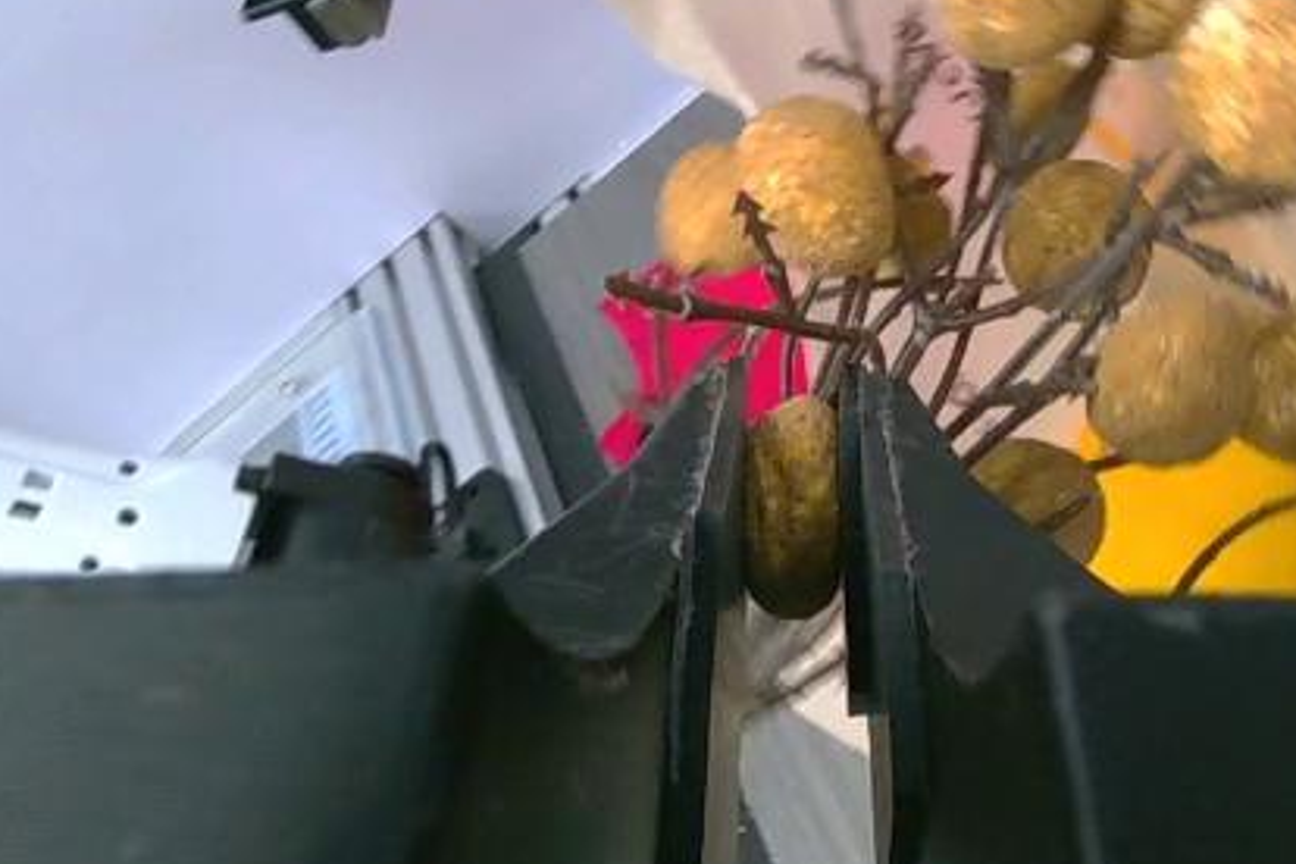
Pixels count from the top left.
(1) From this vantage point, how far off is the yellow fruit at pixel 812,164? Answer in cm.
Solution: 14.4 cm.
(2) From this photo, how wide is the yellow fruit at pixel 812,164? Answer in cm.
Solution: 1.8 cm.
